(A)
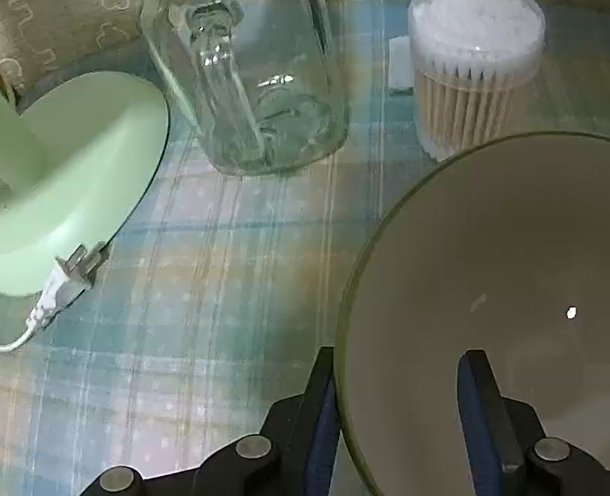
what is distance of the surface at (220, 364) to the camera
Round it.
About 19 centimetres
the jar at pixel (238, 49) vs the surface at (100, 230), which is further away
The surface at (100, 230)
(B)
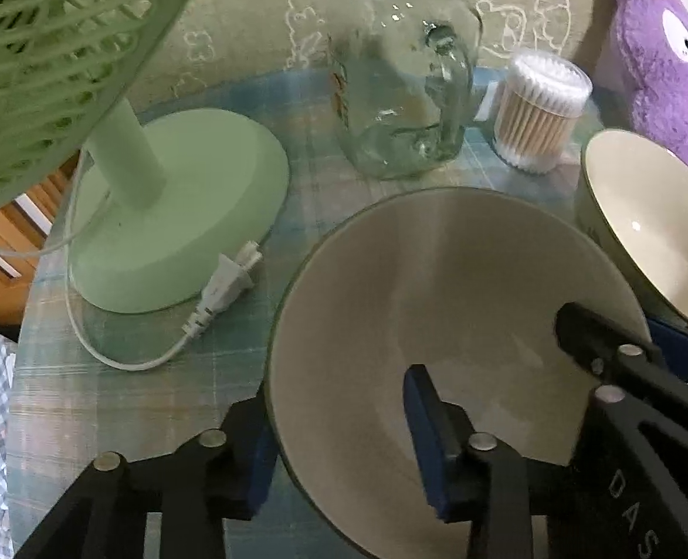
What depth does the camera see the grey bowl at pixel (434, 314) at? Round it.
About 15 centimetres
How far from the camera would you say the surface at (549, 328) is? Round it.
About 13 centimetres
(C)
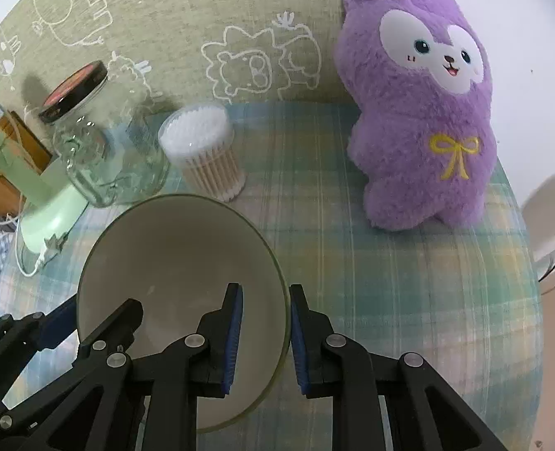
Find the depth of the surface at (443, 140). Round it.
About 14 centimetres
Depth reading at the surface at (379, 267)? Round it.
About 18 centimetres
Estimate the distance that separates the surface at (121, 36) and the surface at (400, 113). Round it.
About 29 centimetres
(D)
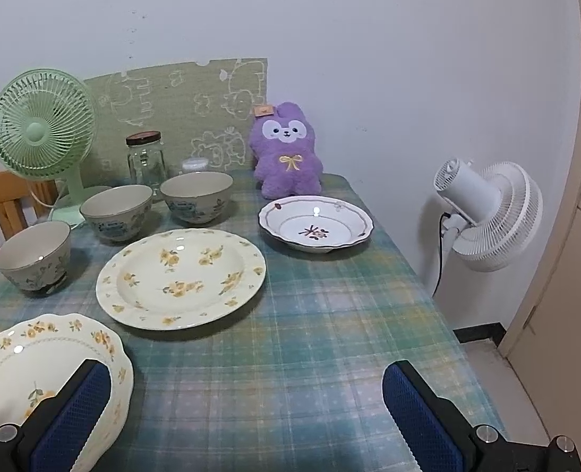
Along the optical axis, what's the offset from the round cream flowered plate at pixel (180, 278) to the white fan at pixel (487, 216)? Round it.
About 27 centimetres
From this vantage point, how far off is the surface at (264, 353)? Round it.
About 31 centimetres
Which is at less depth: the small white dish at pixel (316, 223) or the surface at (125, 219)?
The surface at (125, 219)
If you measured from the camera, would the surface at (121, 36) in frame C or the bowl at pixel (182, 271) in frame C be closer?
The bowl at pixel (182, 271) in frame C
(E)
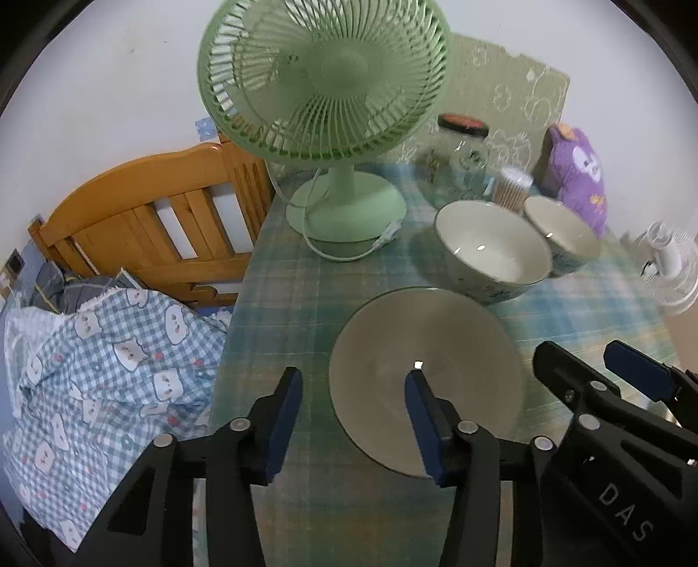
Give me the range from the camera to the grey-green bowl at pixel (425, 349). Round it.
About 19 centimetres
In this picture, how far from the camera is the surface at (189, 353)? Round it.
About 52 centimetres
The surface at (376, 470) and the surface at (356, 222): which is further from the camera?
The surface at (356, 222)
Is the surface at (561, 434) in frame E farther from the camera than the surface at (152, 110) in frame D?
No
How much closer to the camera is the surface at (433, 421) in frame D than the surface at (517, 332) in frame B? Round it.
7 centimetres
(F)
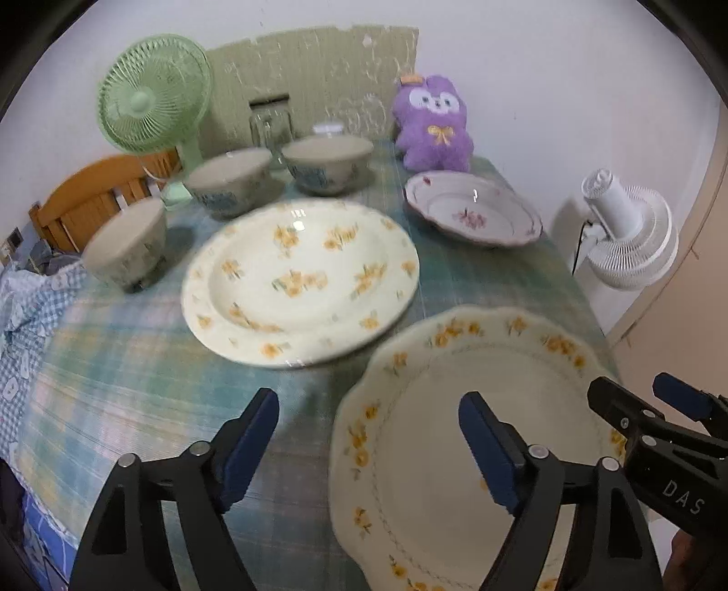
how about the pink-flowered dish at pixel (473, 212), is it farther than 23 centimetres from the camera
Yes
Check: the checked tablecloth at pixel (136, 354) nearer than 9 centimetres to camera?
No
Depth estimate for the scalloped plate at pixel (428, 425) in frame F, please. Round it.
About 17 centimetres
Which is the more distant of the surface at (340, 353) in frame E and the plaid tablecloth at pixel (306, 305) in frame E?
The plaid tablecloth at pixel (306, 305) in frame E
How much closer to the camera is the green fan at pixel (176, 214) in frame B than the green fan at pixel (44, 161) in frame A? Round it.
7 centimetres
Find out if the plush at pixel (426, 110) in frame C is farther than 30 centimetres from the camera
No
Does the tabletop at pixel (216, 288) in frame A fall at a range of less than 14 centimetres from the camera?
No
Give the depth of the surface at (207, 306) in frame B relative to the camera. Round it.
About 17 centimetres
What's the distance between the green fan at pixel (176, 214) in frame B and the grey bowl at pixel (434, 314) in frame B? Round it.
About 15 centimetres
